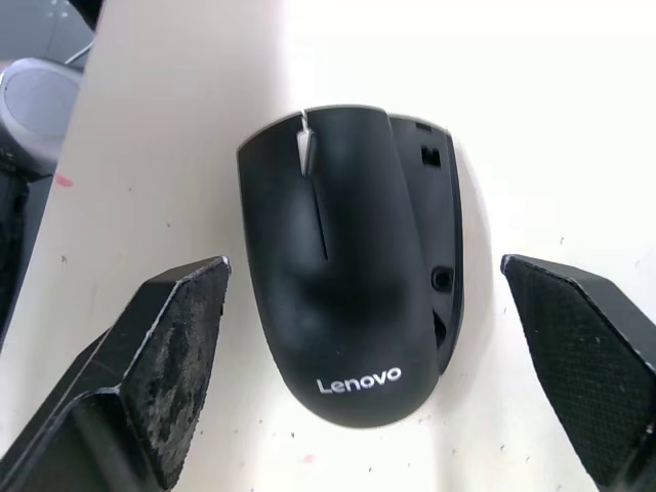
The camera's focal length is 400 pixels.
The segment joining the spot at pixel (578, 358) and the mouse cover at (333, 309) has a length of 61 mm.
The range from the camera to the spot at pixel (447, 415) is 131 mm.
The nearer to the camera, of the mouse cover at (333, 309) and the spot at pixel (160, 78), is the mouse cover at (333, 309).
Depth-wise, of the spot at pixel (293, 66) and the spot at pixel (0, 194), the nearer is the spot at pixel (293, 66).
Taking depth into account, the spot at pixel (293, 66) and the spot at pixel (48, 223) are 119 mm apart.
